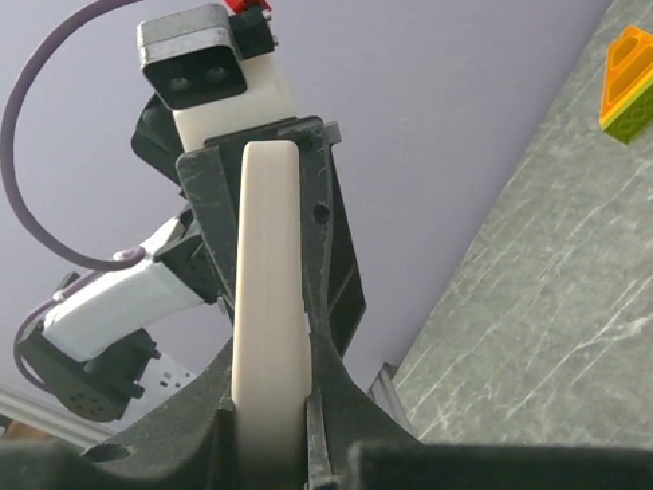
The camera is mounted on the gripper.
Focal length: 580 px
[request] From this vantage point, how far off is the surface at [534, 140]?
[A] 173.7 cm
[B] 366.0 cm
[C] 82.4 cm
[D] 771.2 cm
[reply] C
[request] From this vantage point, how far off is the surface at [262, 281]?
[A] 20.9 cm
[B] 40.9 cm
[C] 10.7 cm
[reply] C
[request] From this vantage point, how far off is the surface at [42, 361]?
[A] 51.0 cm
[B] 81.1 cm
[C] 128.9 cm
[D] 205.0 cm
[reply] A
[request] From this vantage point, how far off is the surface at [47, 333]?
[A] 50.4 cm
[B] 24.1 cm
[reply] A
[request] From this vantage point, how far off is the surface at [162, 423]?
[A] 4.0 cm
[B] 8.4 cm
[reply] B
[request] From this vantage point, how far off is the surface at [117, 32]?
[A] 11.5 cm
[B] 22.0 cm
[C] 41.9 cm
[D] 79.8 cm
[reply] D
